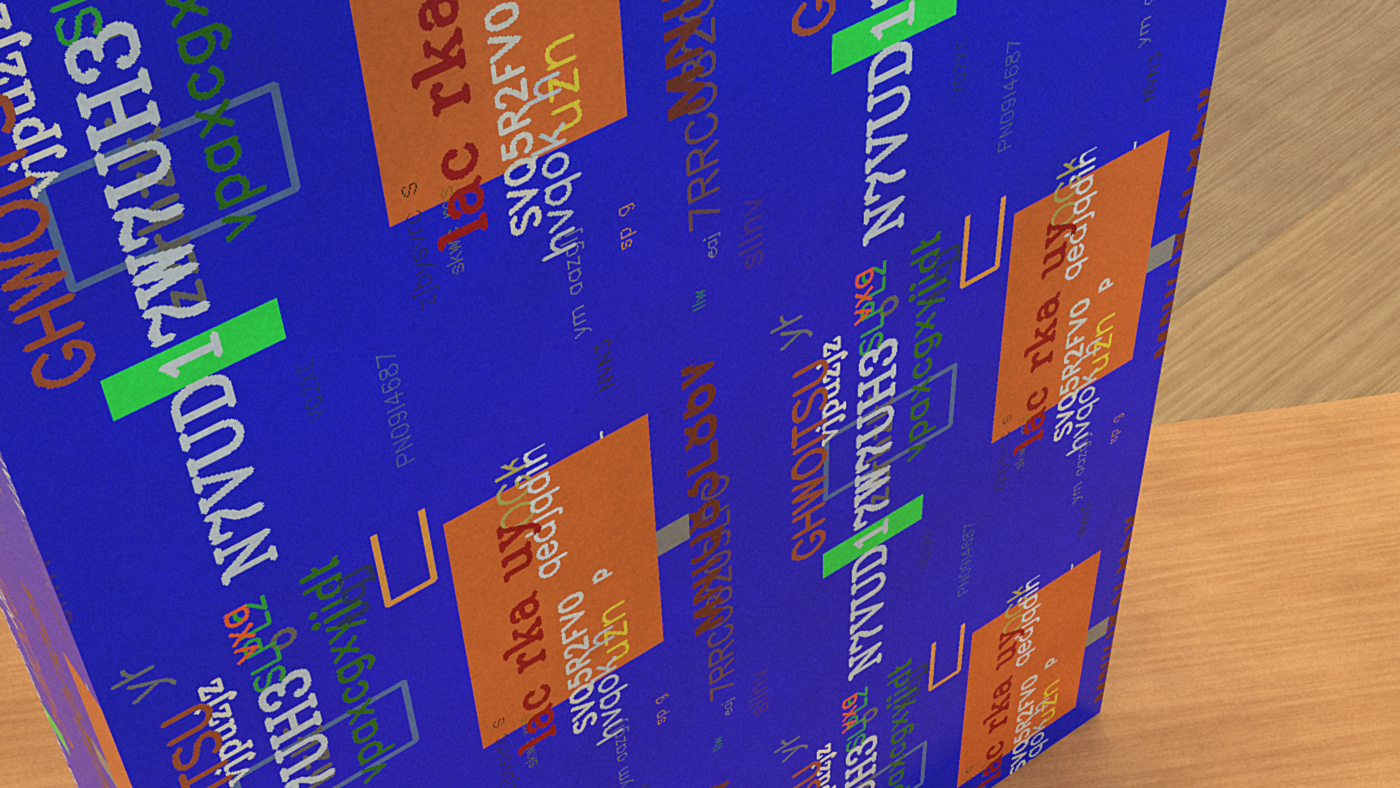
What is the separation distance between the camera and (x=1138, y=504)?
48.0cm

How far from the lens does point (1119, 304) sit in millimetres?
343

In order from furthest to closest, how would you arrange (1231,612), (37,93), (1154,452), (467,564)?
1. (1154,452)
2. (1231,612)
3. (467,564)
4. (37,93)

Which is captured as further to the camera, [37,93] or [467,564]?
[467,564]

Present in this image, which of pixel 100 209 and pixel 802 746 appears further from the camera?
pixel 802 746

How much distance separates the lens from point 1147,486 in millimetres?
484

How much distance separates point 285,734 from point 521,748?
47 mm

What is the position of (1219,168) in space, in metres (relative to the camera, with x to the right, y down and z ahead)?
(0.535, -0.232, 2.119)

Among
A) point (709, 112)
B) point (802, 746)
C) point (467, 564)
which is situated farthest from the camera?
point (802, 746)

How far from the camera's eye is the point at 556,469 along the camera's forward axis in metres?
0.276

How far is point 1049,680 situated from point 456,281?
0.682 feet

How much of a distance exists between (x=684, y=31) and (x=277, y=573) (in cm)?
8.3

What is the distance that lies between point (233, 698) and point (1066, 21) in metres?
0.146

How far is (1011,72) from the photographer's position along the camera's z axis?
11.32 inches

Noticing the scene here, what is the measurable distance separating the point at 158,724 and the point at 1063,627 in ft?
0.661

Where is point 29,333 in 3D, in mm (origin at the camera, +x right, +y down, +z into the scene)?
(-68, -6, 210)

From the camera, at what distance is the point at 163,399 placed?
0.741 ft

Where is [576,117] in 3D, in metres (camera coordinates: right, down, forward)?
(-0.014, -0.032, 0.240)

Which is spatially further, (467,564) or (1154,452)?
(1154,452)

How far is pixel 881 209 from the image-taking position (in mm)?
287

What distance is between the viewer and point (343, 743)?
0.281 m

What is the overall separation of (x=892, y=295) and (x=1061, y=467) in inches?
3.04

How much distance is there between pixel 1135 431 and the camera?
37.3 centimetres
